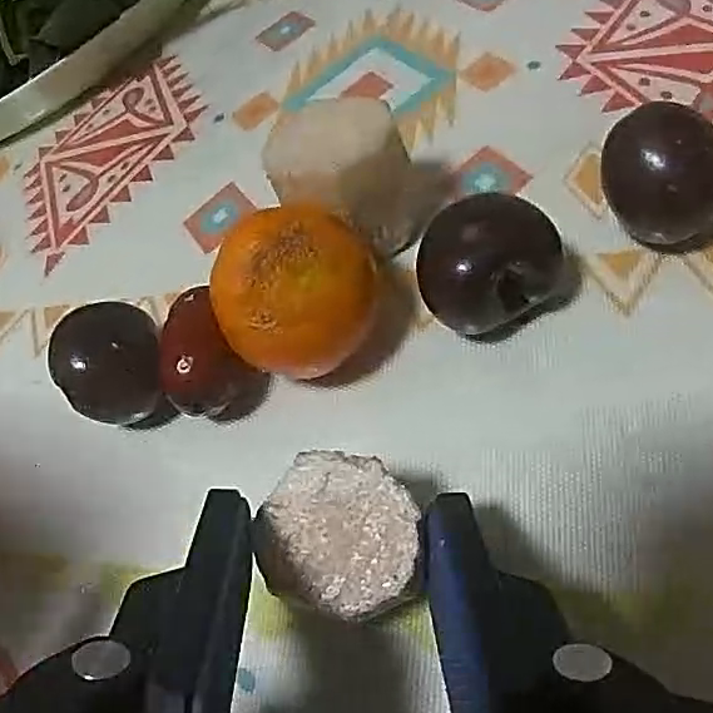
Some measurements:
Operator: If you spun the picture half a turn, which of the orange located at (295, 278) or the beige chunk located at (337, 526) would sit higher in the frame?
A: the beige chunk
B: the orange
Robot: A
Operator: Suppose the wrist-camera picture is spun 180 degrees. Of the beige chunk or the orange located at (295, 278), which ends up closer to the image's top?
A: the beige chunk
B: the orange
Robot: A
